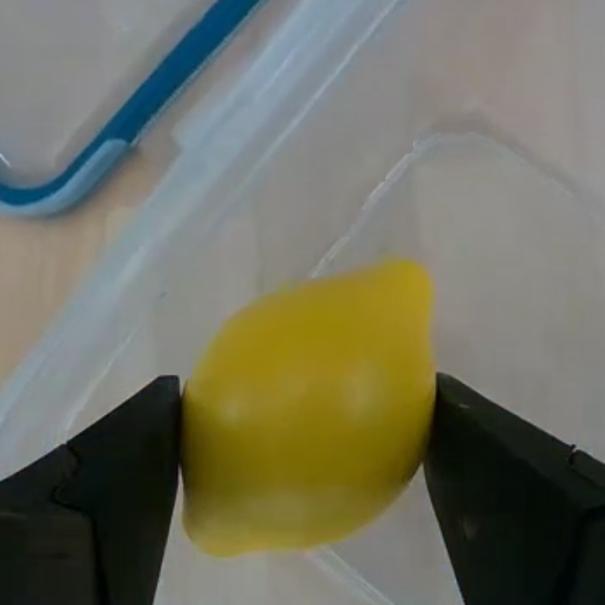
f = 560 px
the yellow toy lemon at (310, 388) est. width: 0.040 m
